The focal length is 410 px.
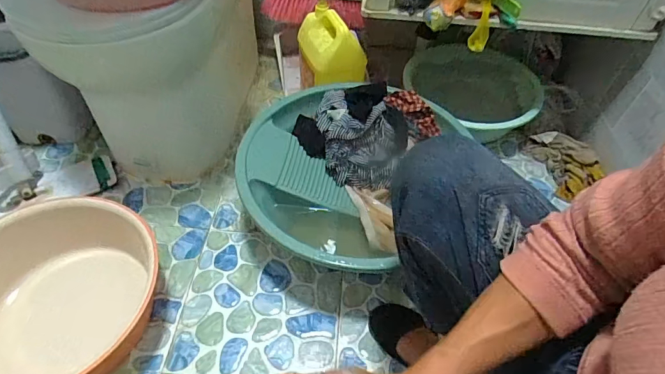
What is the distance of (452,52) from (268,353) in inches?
39.14

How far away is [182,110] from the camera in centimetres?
106.9

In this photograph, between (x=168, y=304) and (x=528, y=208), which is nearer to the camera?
(x=528, y=208)

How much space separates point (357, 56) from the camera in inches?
40.84

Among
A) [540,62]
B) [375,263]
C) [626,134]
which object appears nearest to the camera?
[375,263]

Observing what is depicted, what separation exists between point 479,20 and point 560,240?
660 mm

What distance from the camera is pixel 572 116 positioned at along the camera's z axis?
1150mm

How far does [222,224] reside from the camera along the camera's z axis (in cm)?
91.5

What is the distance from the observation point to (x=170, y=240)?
89.1cm

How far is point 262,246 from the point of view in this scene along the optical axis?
2.913 feet

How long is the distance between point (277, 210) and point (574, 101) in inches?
35.27

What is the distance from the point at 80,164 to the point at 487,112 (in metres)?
1.208

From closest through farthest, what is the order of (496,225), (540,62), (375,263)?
(496,225) < (375,263) < (540,62)

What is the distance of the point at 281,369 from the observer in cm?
71.8

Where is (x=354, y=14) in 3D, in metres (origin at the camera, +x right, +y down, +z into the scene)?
(0.072, -0.564, 1.338)

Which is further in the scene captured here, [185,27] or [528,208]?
[185,27]

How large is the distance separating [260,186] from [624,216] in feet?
2.027

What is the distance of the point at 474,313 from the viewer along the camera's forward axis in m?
0.390

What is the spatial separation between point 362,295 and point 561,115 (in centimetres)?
80.7

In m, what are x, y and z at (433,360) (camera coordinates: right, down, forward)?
(0.092, 0.159, 0.374)

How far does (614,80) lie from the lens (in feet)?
3.578

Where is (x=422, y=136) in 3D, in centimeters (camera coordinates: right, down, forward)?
(20.5, -11.6, 93.0)

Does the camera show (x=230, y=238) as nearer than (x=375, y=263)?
No
